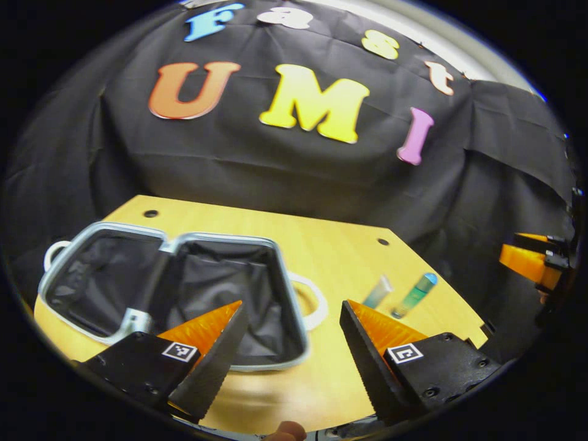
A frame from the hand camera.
Tell me: pixel [220, 138] or pixel [281, 269], which is nearer the camera?
pixel [281, 269]
whether pixel [380, 260] is farther from the viewer than pixel [339, 231]
no
Please tell me the depth of pixel [263, 175] as seen from the camera. Use inches. Digits only.
25.6
Distance between pixel [380, 260] and pixel [339, 231] please
Use inches. Digits only.
7.6
From the camera's point of view, which is nearer: pixel [198, 239] or pixel [432, 112]?
pixel [198, 239]
How far is pixel [263, 175] located from pixel [198, 239] (inches)? Digits only.
14.5
For the log: distance between pixel [220, 138] and pixel [432, 112] (inches)? Digits only.
35.2
